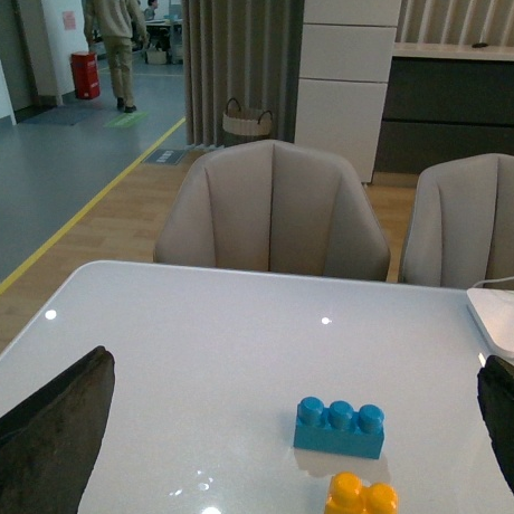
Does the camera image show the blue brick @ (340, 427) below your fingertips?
Yes.

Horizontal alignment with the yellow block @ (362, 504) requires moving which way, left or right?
For the yellow block @ (362, 504), it's right.

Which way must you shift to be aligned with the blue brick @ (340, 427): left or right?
Right for the blue brick @ (340, 427).

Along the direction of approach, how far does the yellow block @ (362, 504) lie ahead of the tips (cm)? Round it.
16 centimeters ahead.

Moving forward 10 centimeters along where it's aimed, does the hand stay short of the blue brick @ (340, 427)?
Yes.

